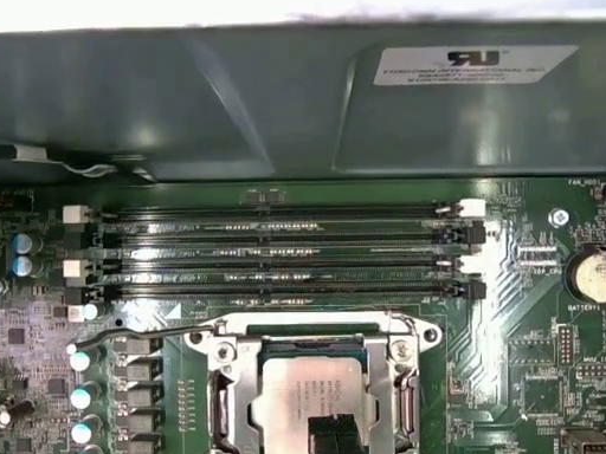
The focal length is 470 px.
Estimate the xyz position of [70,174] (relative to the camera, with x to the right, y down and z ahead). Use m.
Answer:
(-0.088, -0.020, 0.179)

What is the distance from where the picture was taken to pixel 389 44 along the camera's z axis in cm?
7.2

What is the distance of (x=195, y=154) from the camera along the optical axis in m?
0.156

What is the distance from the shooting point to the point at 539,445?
7.21 inches

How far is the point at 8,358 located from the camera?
189 mm

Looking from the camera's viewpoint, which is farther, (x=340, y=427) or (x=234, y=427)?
(x=234, y=427)

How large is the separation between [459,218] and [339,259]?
4.8 cm

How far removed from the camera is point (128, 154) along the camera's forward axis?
6.19 inches

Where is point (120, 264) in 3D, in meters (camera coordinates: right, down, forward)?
(-0.073, 0.015, 0.186)

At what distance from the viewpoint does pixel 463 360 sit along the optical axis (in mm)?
185

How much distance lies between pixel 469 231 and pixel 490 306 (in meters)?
0.037

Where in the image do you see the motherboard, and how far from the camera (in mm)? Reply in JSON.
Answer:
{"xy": [521, 356], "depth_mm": 185}

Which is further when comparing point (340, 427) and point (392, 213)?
point (392, 213)

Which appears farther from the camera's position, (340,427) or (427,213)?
(427,213)

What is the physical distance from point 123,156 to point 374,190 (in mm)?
94

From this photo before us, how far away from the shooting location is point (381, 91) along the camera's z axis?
0.094 metres

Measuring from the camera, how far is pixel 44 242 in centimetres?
19.1

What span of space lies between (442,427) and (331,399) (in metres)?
0.048
